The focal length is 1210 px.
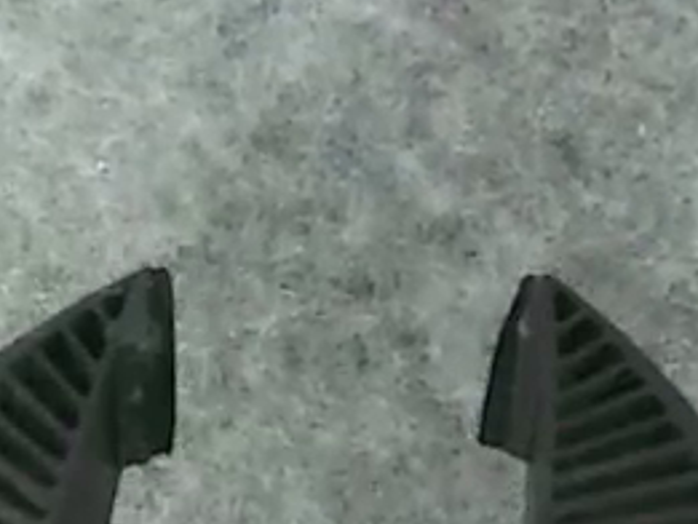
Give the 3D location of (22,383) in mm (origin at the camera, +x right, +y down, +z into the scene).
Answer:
(-30, 11, 113)

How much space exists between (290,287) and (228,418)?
18 mm

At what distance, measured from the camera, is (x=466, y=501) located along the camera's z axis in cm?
16.2

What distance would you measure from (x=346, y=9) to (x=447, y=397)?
0.05 meters

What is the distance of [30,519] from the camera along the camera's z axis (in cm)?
9.8

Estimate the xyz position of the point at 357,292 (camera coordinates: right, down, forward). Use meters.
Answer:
(0.001, 0.004, 0.160)

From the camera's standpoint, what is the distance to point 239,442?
0.519 feet

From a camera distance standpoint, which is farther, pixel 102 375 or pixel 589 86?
pixel 589 86

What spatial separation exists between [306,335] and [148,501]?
29 millimetres

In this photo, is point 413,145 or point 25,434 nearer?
point 25,434

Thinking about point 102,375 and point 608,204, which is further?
point 608,204

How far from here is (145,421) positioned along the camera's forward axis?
0.409ft

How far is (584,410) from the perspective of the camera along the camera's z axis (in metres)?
0.12

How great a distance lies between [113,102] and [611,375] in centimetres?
7.3

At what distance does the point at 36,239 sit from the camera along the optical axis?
0.15 m

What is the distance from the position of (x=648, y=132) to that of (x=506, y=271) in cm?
2.7

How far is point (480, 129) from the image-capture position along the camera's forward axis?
0.529 feet

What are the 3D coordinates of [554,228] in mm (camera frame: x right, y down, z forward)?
(27, -5, 163)

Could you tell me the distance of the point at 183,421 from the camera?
0.516 ft

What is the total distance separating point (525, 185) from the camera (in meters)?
0.16
